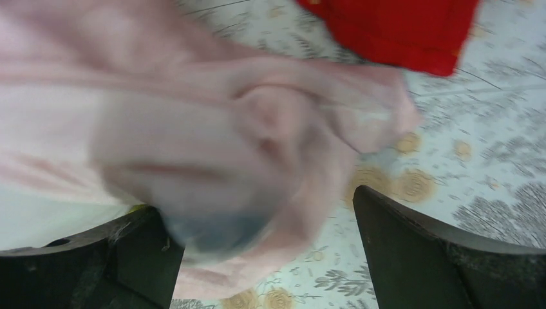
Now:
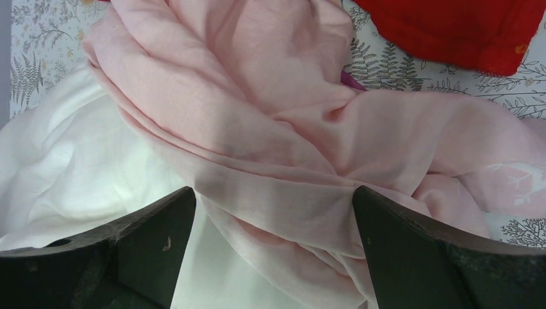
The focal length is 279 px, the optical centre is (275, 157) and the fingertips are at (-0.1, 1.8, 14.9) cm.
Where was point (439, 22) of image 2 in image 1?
[388, 26]
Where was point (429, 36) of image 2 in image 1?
[380, 40]
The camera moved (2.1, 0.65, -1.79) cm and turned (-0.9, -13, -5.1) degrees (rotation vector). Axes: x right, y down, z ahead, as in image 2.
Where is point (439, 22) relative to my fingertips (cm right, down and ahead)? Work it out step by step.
Same point in image 1: (388, 26)
Lens distortion: small
With the camera's turn undone = (388, 26) rotated by (0.9, 13, 5.1) degrees = (486, 17)
Parallax in x = 486 − 439 = 47 px
Pixels from centre = 486 − 275 = 211 px
Depth = (focal length × move right − pixels from centre × move ahead) ÷ parallax = (279 × 2.1 − 211 × (-1.79)) ÷ 47 = (585.9 − (-377.69)) ÷ 47 = 963.59 ÷ 47 = 20.5 cm
Right of the camera ≈ 12.2 cm
Down from the camera ≈ -10.1 cm
Offset = (right, down, depth) − fingertips = (12.2, -10.1, 20.5) − (-0.1, 1.8, 14.9) = (12.3, -11.9, 5.6) cm
If I closed now, would that point be between the fingertips? no
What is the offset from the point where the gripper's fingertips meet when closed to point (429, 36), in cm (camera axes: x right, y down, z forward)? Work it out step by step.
Same point in image 1: (380, 40)
Lens distortion: small
With the camera's turn undone = (380, 40) rotated by (0.9, 13, 5.1) degrees = (474, 33)
Parallax in x = 474 − 429 = 45 px
Pixels from centre = 474 − 275 = 199 px
Depth = (focal length × move right − pixels from centre × move ahead) ÷ parallax = (279 × 2.1 − 199 × (-1.79)) ÷ 45 = (585.9 − (-356.21)) ÷ 45 = 942.11 ÷ 45 = 20.9 cm
Right of the camera ≈ 11.7 cm
Down from the camera ≈ -9.2 cm
Offset = (right, down, depth) − fingertips = (11.7, -9.2, 20.9) − (-0.1, 1.8, 14.9) = (11.8, -11.0, 6.0) cm
If I closed now, would that point be between the fingertips? no
